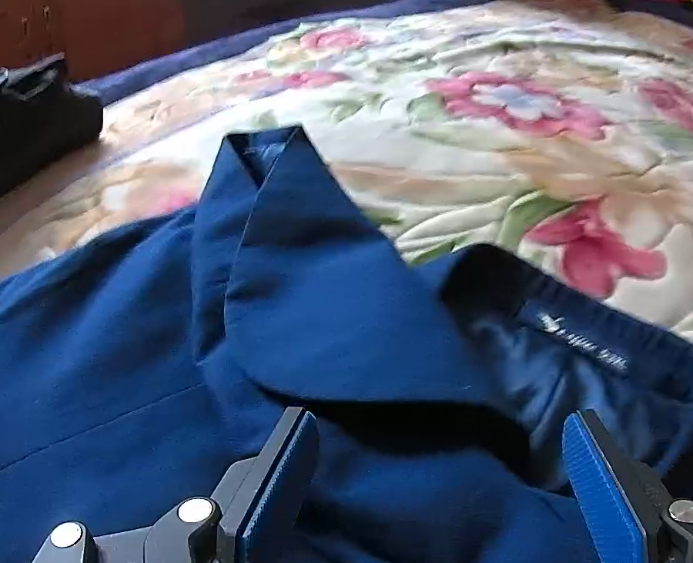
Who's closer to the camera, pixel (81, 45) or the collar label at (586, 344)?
the collar label at (586, 344)
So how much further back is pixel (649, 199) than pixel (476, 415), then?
approx. 199 mm
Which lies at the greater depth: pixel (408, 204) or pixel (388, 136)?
pixel (388, 136)
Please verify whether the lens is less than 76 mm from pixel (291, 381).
no
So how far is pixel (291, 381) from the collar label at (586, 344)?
approx. 162 mm
